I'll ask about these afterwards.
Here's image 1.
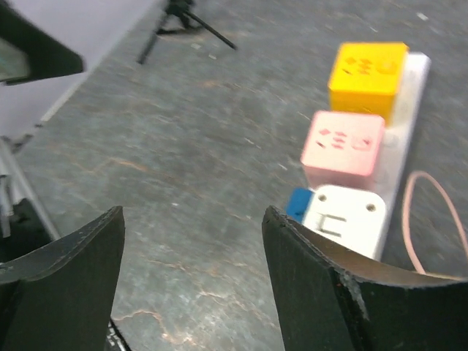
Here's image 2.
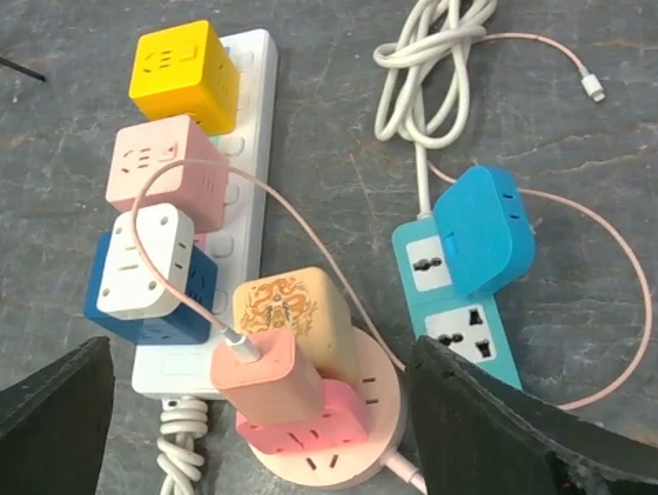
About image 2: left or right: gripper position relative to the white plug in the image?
Right

